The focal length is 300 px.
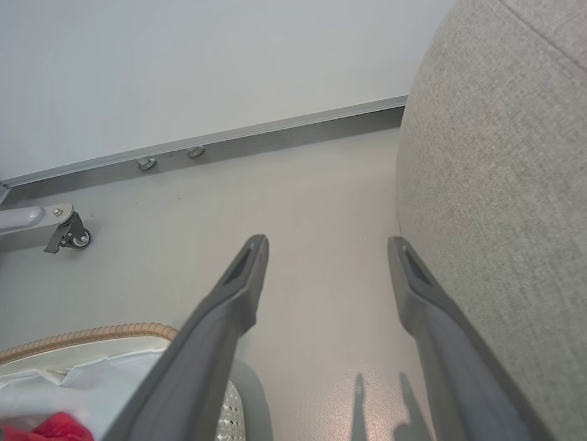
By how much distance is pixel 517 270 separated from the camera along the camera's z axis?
0.11m

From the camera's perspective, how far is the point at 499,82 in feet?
0.42

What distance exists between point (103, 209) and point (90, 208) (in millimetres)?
32

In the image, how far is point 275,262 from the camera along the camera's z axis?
0.46 meters

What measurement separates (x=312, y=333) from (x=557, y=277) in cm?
32.8

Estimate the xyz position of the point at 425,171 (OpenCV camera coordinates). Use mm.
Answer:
(86, -31, 188)

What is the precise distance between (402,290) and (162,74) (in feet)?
1.68

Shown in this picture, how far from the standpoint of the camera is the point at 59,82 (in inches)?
18.68

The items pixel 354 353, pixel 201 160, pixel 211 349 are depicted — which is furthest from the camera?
pixel 201 160

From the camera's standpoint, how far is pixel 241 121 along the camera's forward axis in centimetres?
54.0

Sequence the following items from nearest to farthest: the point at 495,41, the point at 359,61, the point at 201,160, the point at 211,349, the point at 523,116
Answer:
the point at 211,349 → the point at 523,116 → the point at 495,41 → the point at 359,61 → the point at 201,160

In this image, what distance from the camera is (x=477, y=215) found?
132mm

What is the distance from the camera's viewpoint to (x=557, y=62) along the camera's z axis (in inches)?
4.15

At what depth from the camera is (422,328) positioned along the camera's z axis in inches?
2.96

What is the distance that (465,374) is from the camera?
5.9cm

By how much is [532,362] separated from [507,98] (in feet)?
0.35

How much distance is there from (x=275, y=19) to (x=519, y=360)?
1.516 ft

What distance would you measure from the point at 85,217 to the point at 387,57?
64.2 cm

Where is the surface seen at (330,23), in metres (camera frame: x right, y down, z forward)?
(0.052, -0.277, 0.414)

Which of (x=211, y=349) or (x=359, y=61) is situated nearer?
(x=211, y=349)

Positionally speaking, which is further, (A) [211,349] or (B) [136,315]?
(B) [136,315]

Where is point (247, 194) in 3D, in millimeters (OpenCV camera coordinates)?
(-82, -47, 558)

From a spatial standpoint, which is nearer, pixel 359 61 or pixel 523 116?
pixel 523 116
